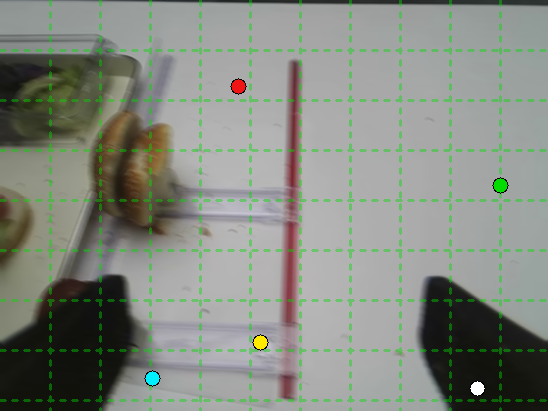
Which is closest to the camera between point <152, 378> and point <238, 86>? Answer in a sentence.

In the depth comparison of point <152, 378> and point <238, 86>, the closer one is point <152, 378>.

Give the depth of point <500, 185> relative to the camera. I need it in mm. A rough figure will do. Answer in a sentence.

Measured from the camera, point <500, 185> is 393 millimeters away.

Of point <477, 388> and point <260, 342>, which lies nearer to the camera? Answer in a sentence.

Of point <477, 388> and point <260, 342>, the one in front from the camera's view is point <477, 388>.

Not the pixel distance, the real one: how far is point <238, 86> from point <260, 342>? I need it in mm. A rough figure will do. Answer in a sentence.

From point <238, 86> to point <260, 342> it is 284 millimeters.

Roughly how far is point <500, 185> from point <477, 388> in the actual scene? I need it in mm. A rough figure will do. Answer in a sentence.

Between point <500, 185> and point <477, 388>, the distance is 357 millimeters.

